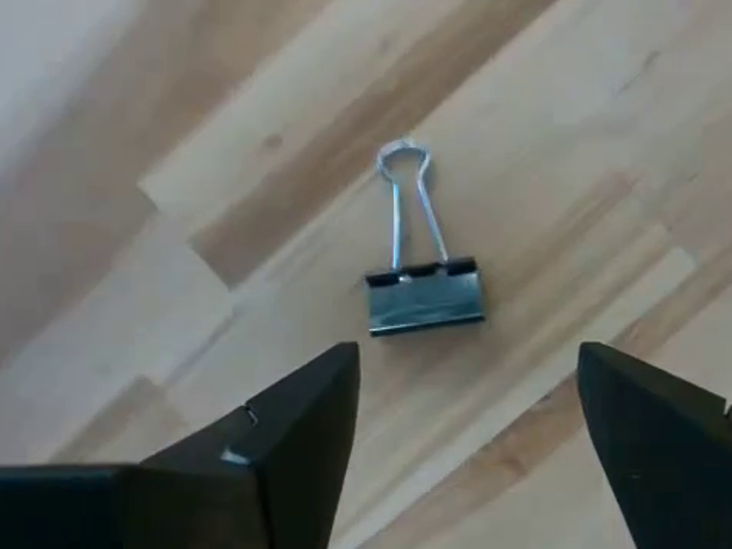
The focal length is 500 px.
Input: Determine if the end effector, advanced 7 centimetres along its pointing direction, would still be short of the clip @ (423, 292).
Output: No.
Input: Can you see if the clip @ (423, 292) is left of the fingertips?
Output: Yes.
